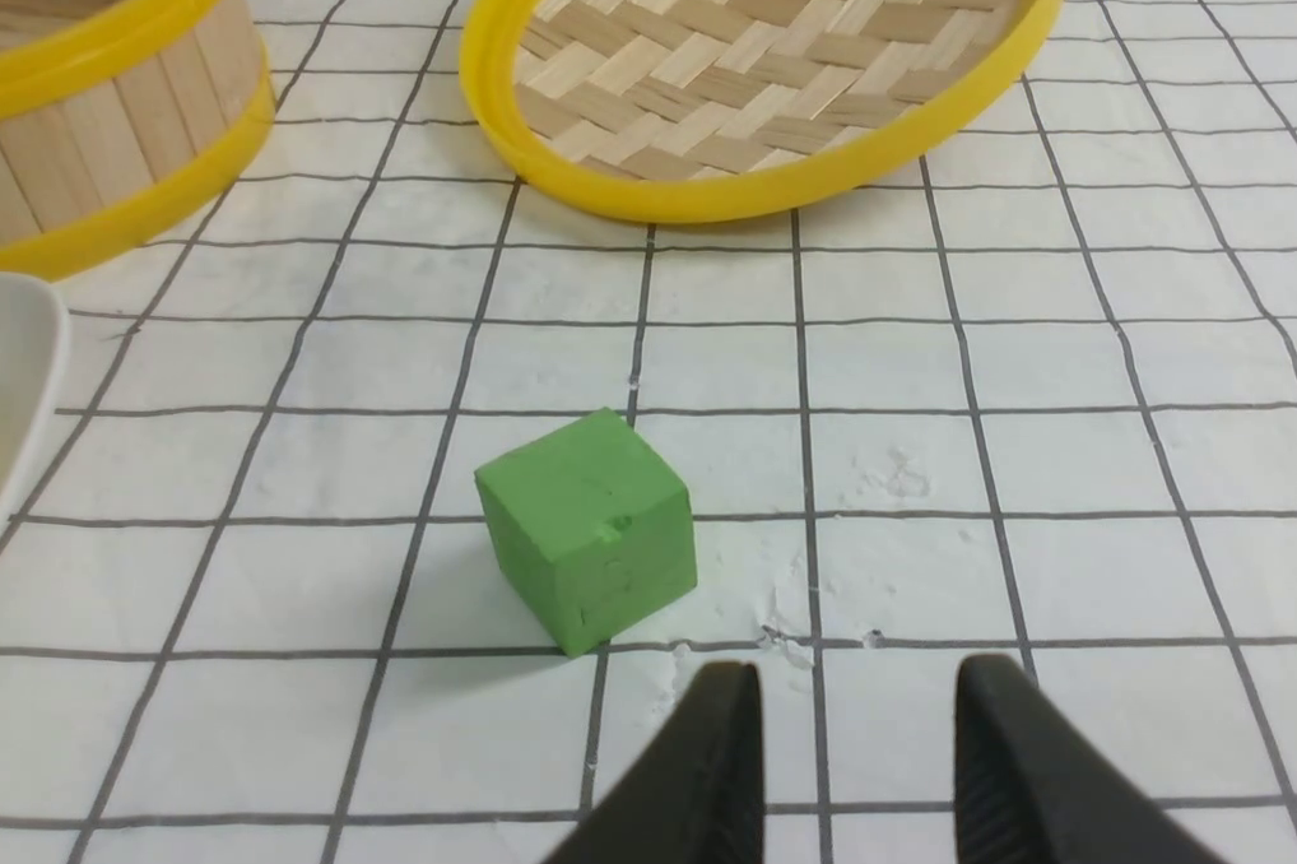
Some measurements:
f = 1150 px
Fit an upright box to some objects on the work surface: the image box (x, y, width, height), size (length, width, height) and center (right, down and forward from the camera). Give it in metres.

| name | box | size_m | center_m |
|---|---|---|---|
| green cube | [475, 410, 221, 246] | [0.036, 0.033, 0.037] | [-0.013, 0.025, 0.263] |

